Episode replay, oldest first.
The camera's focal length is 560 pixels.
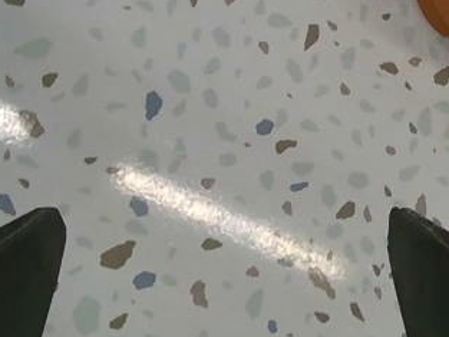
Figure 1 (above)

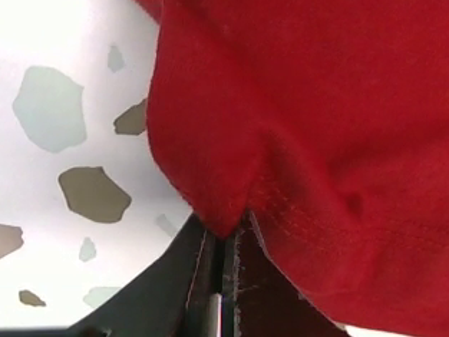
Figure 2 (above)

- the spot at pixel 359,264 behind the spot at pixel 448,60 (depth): 1.0 inches.
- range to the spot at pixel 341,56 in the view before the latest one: 18.3 inches.
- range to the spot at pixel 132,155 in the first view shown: 15.8 inches.
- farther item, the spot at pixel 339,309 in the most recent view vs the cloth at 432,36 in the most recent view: The spot at pixel 339,309 in the most recent view.
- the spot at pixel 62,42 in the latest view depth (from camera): 5.4 inches.
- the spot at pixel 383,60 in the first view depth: 18.8 inches.
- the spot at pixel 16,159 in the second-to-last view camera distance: 14.8 inches.
